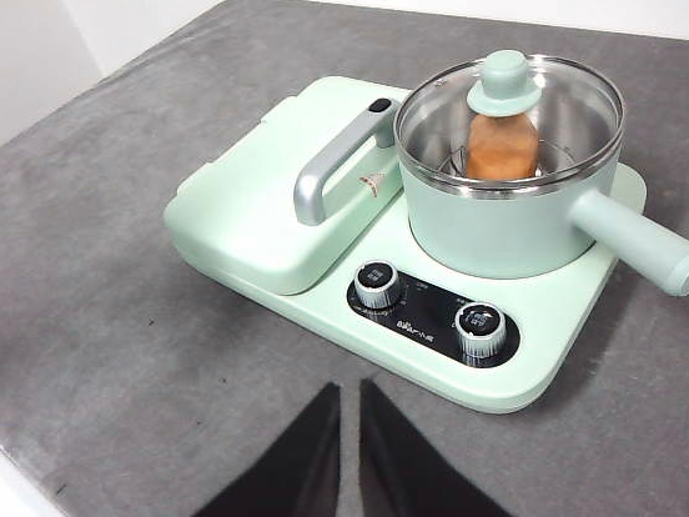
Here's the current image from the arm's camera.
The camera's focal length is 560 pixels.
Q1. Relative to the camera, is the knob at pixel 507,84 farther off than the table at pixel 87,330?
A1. no

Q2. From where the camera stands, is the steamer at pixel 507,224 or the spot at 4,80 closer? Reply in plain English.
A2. The closer one is the steamer at pixel 507,224.

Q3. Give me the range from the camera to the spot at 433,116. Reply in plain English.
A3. The depth is 17.3 inches.

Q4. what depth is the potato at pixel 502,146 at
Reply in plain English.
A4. The camera is 15.5 inches from the potato at pixel 502,146.

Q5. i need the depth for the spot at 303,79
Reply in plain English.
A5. Approximately 31.3 inches.

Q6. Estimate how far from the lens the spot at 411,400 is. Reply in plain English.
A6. About 16.7 inches.

